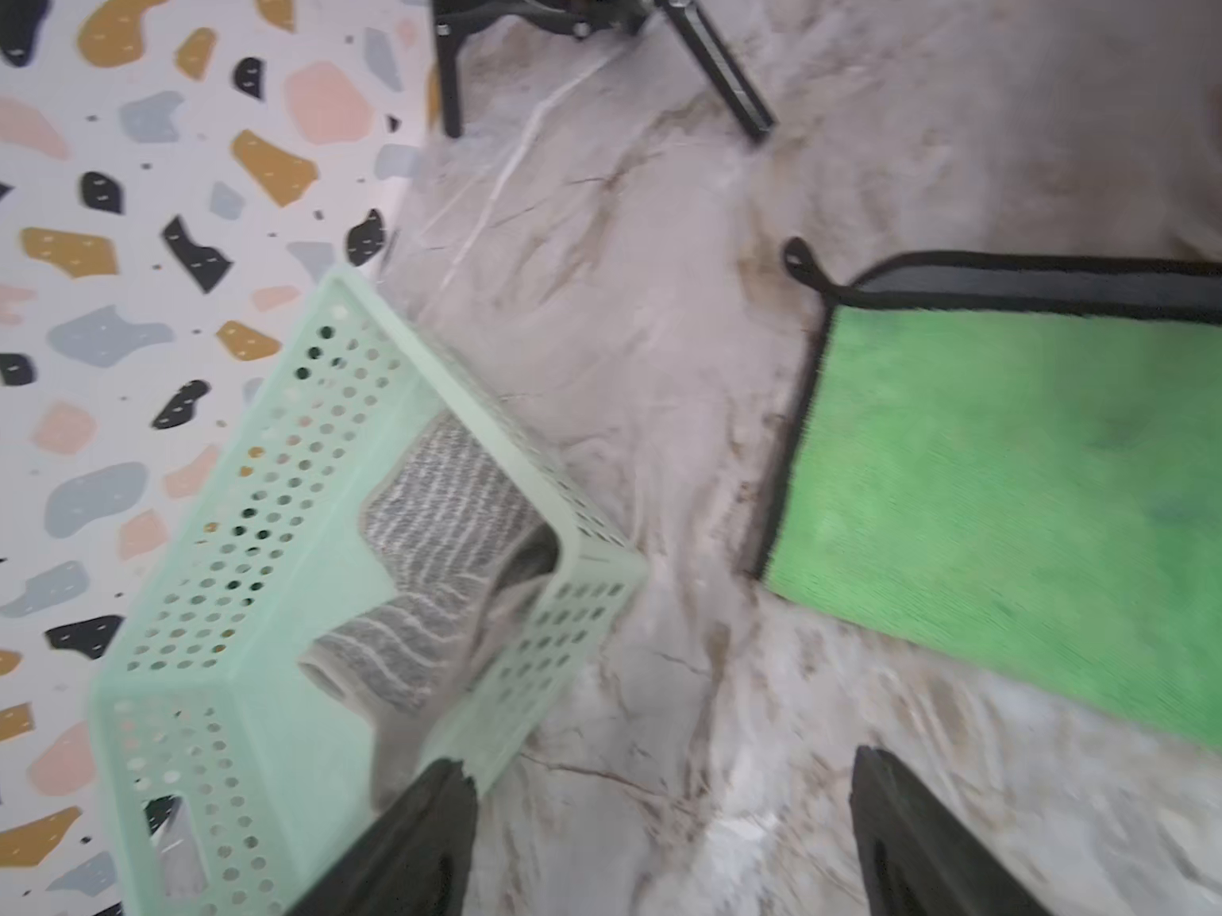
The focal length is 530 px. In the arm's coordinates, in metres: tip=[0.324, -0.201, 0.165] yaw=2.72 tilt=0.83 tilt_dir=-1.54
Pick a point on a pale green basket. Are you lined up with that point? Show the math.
Pale green basket: at (215, 728)
Going straight down, the gripper lands at: (821, 689)
Gap right in the image ≈ -0.419 m
Gap up in the image ≈ -0.040 m
Image right, in the arm's axes = (cos(yaw), sin(yaw)) = (cos(2.72), sin(2.72)) = (-0.912, 0.409)
Image up, in the arm's axes = (-sin(yaw), cos(yaw)) = (-0.409, -0.912)
Move = gap right × image right + gap up × image up = -0.419 × (-0.912, 0.409) + (-0.040) × (-0.409, -0.912) = (0.398, -0.135) m
Goal = tip + move = (0.324, -0.201) + (0.398, -0.135) = (0.722, -0.336) m
Distance to move = √(0.398² + (-0.135)²) = 0.420 m
Lined up (within 0.02 m)? 0.420 ≥ 0.02, so no
